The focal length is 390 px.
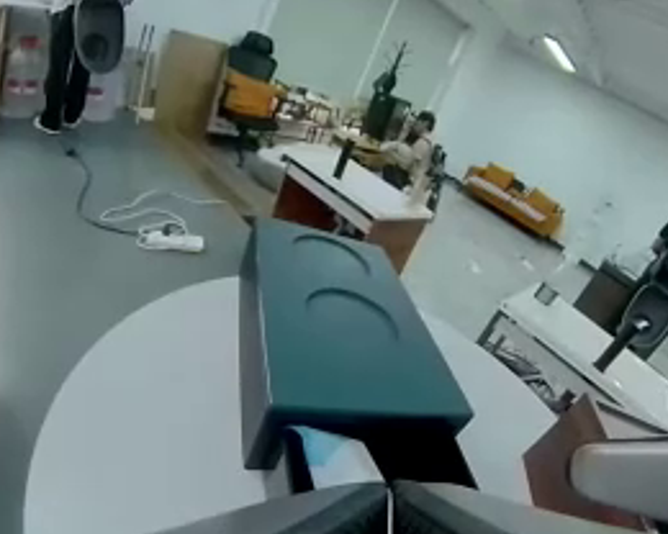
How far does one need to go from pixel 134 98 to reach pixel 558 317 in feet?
11.307

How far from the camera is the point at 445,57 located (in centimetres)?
581.7

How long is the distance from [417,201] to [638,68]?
15.053 ft

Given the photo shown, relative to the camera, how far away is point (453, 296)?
3.066m

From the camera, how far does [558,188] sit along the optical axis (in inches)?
208.21

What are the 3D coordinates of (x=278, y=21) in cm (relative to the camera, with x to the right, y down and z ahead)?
(-64.5, -265.1, 391.7)

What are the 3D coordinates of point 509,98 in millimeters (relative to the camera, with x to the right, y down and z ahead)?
(2633, -2644, 5409)

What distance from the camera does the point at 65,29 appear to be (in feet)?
6.504

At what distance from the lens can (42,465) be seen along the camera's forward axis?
19.4 cm

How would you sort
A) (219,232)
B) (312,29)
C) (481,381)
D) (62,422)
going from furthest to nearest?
(312,29)
(219,232)
(481,381)
(62,422)

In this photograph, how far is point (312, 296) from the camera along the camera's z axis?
0.319 metres

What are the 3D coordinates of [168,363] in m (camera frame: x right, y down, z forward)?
(-0.132, 0.075, 0.298)

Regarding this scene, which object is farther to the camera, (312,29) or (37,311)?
(312,29)

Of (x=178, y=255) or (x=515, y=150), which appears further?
(x=515, y=150)

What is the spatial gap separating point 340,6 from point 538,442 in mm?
5141

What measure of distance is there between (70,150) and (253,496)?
2.728m

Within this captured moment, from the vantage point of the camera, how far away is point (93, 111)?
8.849ft

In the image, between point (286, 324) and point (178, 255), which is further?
point (178, 255)

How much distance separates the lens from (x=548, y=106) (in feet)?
16.802

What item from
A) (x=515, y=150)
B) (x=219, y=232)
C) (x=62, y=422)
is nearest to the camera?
(x=62, y=422)

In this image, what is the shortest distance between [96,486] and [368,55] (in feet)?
18.763

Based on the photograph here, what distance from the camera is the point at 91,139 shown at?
8.080ft

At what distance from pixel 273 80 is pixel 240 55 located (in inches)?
27.21
